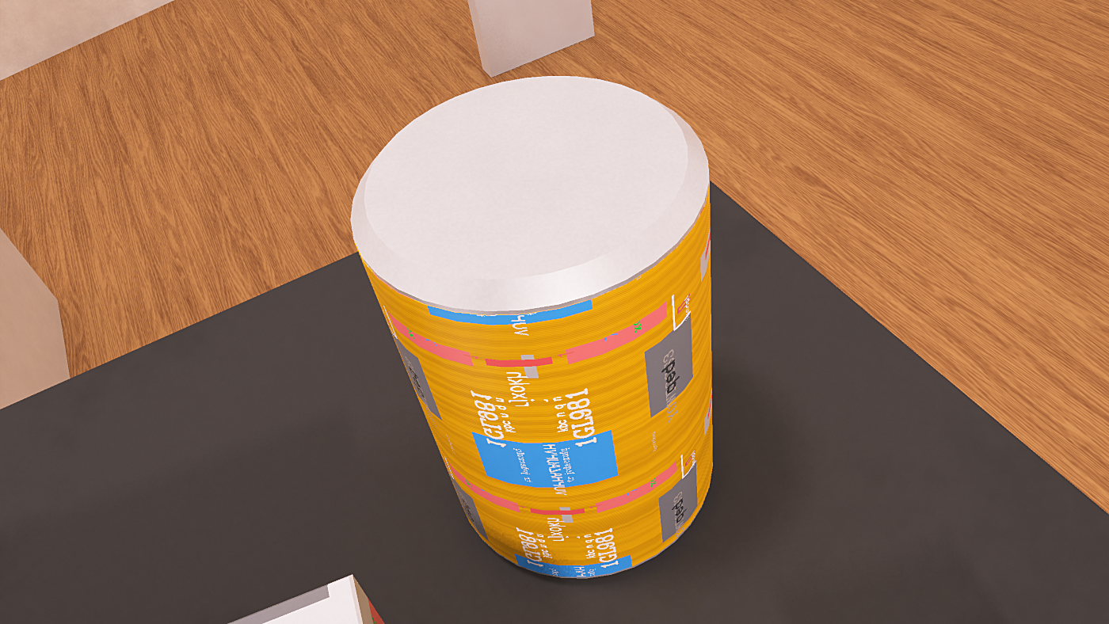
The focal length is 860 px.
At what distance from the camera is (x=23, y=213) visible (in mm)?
2069

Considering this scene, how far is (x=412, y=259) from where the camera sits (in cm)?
16.0

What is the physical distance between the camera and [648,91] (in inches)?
81.10

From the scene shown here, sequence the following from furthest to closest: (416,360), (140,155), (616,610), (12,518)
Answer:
(140,155)
(12,518)
(616,610)
(416,360)

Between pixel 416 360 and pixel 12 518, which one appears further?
pixel 12 518

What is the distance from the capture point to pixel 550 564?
0.727ft

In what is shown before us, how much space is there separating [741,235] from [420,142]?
0.524 feet

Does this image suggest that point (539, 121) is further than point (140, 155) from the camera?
No

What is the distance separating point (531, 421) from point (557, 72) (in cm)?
209.5

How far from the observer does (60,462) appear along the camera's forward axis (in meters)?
0.283

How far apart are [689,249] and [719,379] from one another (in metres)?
0.112

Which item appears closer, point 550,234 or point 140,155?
point 550,234

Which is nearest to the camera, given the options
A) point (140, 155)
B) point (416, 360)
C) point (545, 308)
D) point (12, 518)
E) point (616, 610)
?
point (545, 308)

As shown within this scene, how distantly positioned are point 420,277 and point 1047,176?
5.961 ft

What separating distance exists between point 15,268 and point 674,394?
1802mm

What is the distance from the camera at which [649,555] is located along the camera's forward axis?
225mm

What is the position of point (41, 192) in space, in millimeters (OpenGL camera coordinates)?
(-1261, 295, -2123)

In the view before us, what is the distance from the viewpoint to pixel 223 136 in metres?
2.184

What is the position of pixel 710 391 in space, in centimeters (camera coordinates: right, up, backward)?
(3.9, -2.0, -21.5)

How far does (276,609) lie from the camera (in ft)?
0.645

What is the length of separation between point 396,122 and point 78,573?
1959 millimetres

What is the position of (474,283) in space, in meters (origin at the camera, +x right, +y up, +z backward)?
(-0.014, 0.005, -0.154)

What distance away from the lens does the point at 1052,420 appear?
4.265 feet
